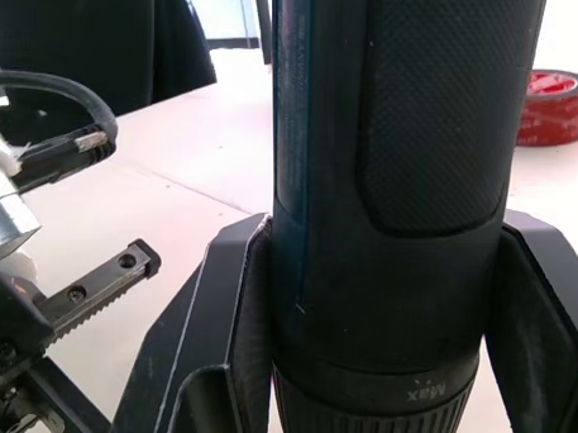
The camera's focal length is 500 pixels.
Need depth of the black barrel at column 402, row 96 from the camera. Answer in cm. 5.9
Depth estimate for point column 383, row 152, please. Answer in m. 0.062
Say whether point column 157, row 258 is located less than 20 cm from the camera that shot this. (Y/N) Y
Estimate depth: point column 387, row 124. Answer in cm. 6.1
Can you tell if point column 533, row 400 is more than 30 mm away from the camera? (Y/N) Y
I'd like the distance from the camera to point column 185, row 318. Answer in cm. 6.7
